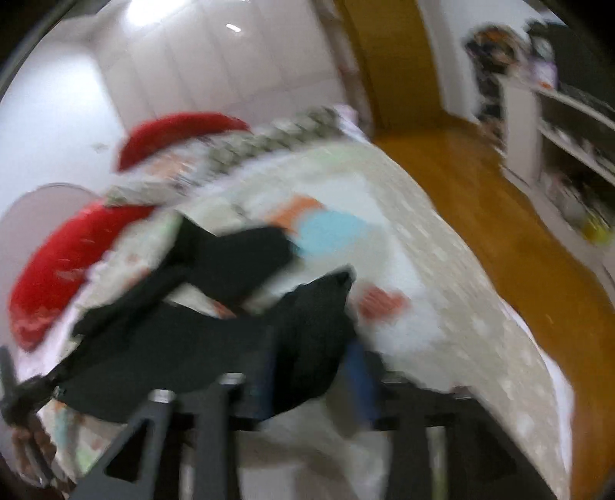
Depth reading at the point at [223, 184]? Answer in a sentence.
Along the camera's viewing axis, the point at [223, 184] is 62.5 cm out.
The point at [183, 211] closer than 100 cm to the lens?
Yes.
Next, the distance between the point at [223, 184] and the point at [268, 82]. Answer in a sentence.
The actual distance between the point at [223, 184] and the point at [268, 82] is close to 162.0 cm.
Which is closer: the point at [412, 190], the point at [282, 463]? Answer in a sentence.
Of the point at [412, 190] and the point at [282, 463], the lower depth value goes to the point at [282, 463].
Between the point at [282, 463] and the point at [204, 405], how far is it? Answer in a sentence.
Between the point at [204, 405] and the point at [282, 463], the distance is 14.1 cm.
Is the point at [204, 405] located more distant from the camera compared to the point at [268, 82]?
No.
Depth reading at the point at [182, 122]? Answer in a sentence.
Along the camera's viewing axis, the point at [182, 122] is 69.5 cm out.
